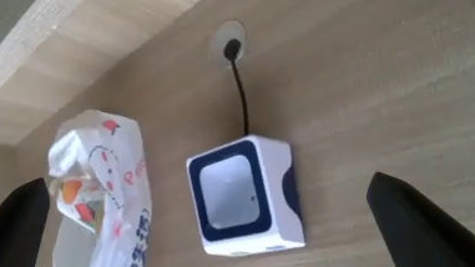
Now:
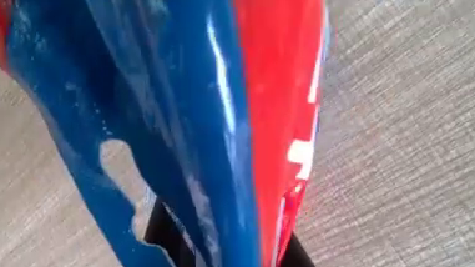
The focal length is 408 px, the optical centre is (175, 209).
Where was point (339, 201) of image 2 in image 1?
out of view
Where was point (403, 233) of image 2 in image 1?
out of view
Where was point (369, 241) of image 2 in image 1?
out of view
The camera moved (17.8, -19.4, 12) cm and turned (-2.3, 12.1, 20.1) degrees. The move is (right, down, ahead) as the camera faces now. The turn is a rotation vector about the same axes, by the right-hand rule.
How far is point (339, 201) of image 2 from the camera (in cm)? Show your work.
Match in image 1: out of view, so can't triangulate
Depth ≈ 15.3 cm
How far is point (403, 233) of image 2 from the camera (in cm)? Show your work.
Match in image 1: out of view, so can't triangulate
Depth ≈ 14.4 cm
